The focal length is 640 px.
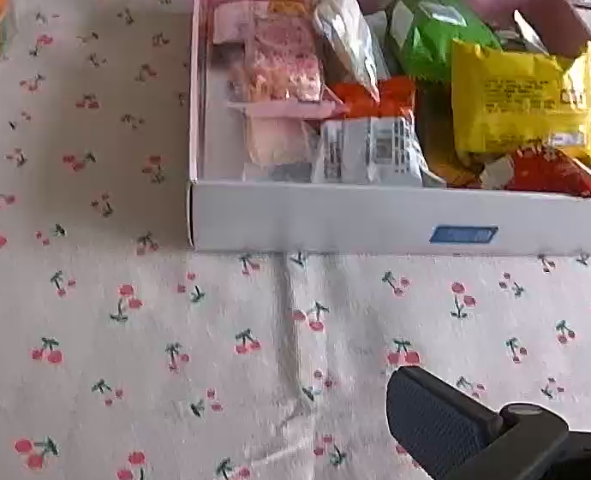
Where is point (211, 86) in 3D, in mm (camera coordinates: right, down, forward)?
(-46, -86, 348)

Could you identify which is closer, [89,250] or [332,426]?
[332,426]

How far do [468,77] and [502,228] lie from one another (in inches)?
2.91

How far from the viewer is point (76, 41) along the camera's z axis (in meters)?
0.37

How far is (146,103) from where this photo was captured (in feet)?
1.12

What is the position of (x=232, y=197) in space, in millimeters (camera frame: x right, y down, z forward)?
(-25, -17, 256)

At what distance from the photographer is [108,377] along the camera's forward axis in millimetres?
247

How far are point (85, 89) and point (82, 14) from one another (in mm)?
73

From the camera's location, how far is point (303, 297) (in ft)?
0.91

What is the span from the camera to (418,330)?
0.27 m

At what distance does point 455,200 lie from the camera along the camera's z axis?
0.27 m

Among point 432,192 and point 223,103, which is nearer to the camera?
point 432,192

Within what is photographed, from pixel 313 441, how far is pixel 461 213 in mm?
114

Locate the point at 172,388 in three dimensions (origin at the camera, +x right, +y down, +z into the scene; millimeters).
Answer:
(-48, 60, 247)

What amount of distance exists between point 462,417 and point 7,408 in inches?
7.60

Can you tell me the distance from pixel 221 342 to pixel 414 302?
8.7cm

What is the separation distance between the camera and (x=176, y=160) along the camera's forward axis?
12.58 inches

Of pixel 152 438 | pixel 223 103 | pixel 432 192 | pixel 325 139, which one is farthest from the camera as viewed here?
pixel 223 103

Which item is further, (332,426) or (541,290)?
(541,290)

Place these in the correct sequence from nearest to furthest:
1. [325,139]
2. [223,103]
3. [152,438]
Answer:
[152,438] → [325,139] → [223,103]

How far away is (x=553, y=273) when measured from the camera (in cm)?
30.1

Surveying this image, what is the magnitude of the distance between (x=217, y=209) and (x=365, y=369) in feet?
0.29

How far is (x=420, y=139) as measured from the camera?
13.07 inches
